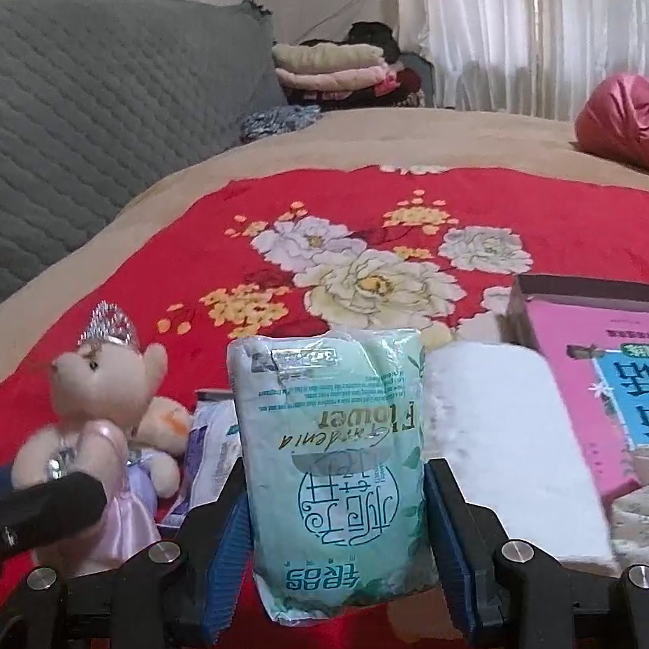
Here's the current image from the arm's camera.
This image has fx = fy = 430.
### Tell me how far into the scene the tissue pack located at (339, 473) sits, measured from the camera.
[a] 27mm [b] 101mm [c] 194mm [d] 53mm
b

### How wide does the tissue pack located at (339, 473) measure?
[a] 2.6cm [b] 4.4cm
b

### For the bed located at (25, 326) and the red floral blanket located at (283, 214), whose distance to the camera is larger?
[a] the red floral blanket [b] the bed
a

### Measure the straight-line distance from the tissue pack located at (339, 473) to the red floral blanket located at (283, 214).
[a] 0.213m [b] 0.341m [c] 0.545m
c

